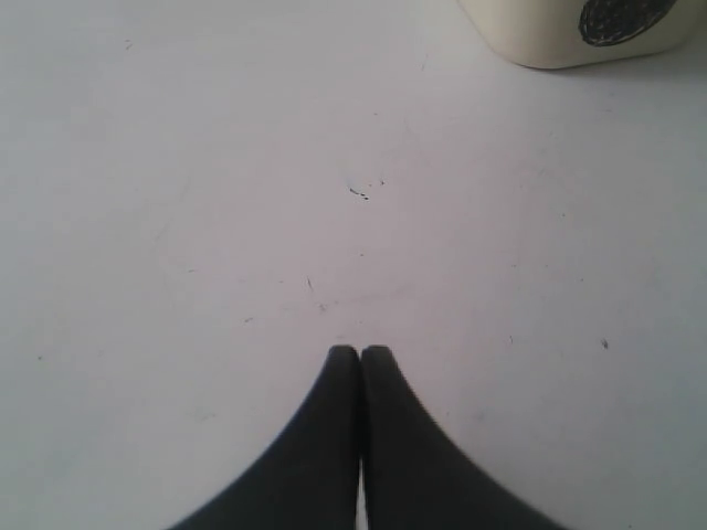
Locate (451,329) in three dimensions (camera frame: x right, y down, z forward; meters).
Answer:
(0.045, 0.041, 0.248)

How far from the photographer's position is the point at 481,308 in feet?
0.838

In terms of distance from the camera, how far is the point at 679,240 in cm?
28.3

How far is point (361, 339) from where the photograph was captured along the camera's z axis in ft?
0.806

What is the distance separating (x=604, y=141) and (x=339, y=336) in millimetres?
214

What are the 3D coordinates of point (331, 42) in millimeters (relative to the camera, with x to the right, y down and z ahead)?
(-16, -158, 437)

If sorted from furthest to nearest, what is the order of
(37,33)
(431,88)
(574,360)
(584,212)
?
(37,33), (431,88), (584,212), (574,360)

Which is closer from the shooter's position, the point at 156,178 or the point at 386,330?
the point at 386,330

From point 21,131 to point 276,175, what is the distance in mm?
180

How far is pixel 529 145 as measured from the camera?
13.39 inches

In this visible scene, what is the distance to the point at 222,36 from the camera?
448 mm

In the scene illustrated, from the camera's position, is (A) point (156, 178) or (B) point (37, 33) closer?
(A) point (156, 178)

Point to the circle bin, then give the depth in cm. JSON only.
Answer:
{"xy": [552, 33], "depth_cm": 36.7}

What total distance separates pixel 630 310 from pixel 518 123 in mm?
152

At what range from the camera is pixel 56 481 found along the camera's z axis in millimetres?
207

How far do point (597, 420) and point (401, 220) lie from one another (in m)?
0.135

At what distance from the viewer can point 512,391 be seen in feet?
0.744

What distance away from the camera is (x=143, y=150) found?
0.347m
